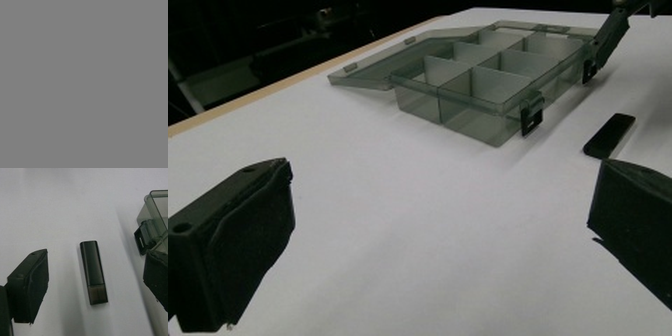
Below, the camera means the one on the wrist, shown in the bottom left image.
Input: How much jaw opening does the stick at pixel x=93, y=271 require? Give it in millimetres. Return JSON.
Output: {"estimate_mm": 16}
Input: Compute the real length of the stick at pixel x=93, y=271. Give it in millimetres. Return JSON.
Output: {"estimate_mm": 60}
